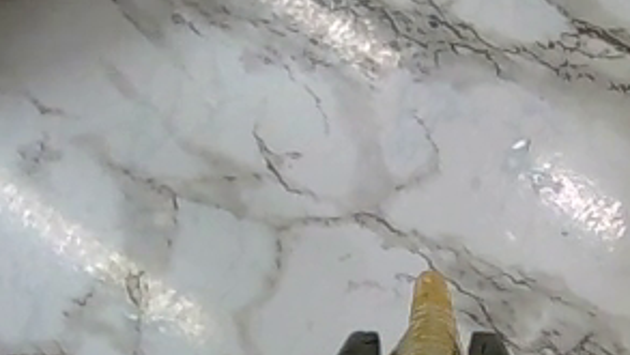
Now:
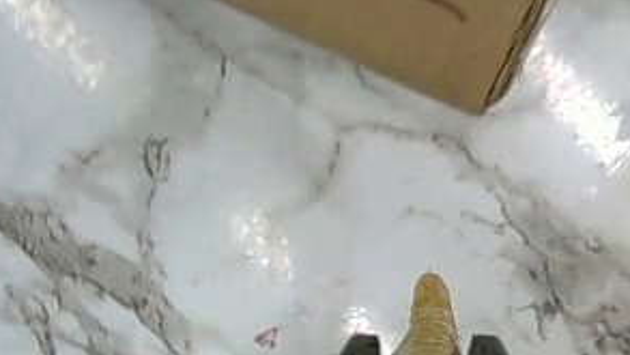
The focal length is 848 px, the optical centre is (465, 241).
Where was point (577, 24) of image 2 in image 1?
[449, 97]
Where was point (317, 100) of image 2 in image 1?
[253, 210]
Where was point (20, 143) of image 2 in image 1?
[31, 300]
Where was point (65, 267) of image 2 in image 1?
out of view
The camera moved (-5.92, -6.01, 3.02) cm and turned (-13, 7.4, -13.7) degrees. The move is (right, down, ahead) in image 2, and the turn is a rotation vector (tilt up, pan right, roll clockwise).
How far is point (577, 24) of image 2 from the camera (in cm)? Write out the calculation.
In image 1: (449, 97)
Lens distortion: small
With the camera's turn undone = (449, 97) rotated by (13, -7.4, 13.7) degrees = (396, -127)
Shift in x = 396 − 577 = -181 px
Pixels from centre = 396 − 465 = -69 px
Depth = (focal length × move right − pixels from centre × move ahead) ÷ shift = (848 × (-5.92) − (-69) × 3.02) ÷ (-181) = (-5020.16 − (-208.38)) ÷ (-181) = -4811.78 ÷ (-181) = 26.6 cm
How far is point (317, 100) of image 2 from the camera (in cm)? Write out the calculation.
In image 1: (253, 210)
Lens distortion: small
With the camera's turn undone = (253, 210) rotated by (13, -7.4, 13.7) degrees = (160, -60)
Shift in y = -60 − 100 = -160 px
Pixels from centre = -60 − 241 = -301 px
Depth = (focal length × move down − pixels from centre × move ahead) ÷ shift = (848 × (-6.01) − (-301) × 3.02) ÷ (-160) = (-5096.48 − (-909.02)) ÷ (-160) = -4187.46 ÷ (-160) = 26.2 cm
